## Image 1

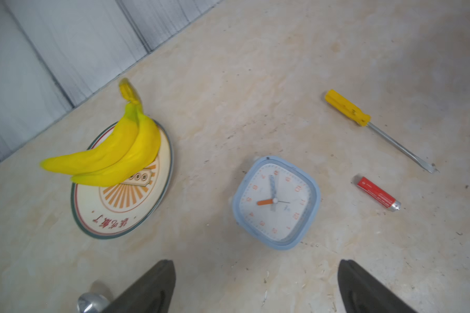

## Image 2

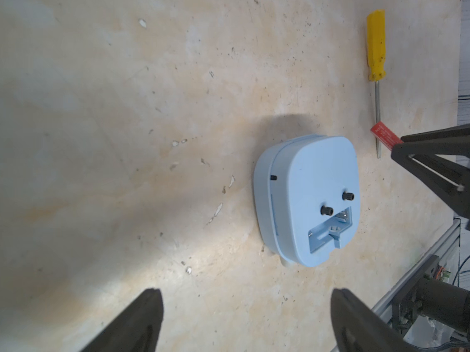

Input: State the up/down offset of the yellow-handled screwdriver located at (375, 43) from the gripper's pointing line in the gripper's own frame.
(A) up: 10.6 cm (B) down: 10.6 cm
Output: A
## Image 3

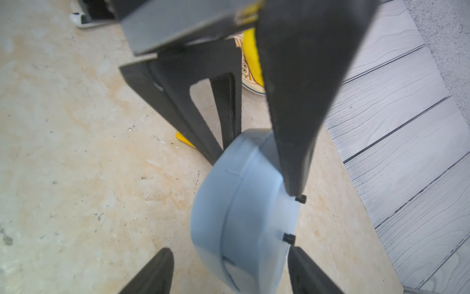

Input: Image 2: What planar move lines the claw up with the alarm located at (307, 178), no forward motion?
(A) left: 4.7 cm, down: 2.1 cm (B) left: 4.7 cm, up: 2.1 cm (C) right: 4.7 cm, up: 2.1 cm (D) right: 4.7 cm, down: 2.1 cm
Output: C
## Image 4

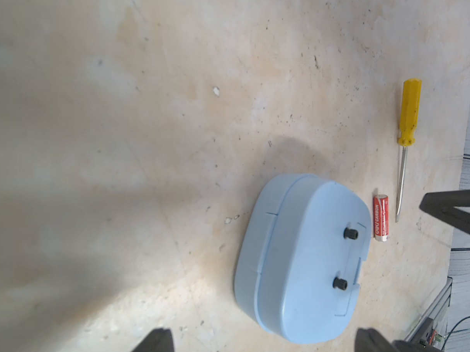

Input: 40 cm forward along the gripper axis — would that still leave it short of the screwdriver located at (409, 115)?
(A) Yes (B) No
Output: B
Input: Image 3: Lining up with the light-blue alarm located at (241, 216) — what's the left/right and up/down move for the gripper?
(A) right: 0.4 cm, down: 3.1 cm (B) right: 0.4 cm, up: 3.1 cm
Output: B
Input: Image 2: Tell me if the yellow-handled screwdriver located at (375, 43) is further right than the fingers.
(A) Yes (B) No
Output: A
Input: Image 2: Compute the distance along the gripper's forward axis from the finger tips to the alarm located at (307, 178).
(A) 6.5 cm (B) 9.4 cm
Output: A
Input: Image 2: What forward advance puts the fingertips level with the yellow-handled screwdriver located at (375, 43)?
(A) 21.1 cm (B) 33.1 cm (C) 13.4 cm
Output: A
